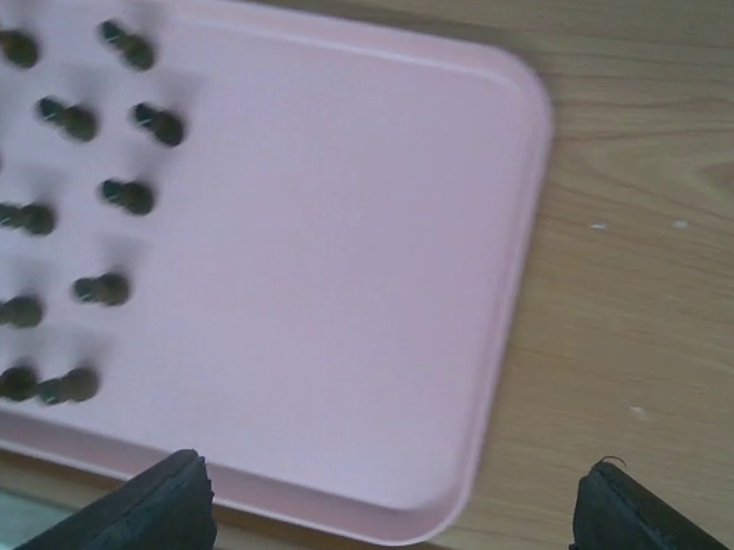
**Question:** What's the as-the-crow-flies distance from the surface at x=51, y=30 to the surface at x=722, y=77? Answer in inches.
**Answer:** 12.2

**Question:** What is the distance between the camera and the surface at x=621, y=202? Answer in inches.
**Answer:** 9.4

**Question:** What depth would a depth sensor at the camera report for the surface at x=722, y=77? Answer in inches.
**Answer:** 9.3

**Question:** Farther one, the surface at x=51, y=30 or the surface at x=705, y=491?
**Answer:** surface at x=51, y=30

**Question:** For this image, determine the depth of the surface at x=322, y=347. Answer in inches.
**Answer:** 9.9

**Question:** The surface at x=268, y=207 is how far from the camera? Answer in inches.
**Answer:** 10.1

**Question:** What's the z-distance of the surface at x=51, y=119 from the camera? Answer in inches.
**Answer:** 9.6

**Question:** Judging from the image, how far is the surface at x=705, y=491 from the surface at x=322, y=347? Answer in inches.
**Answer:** 7.2

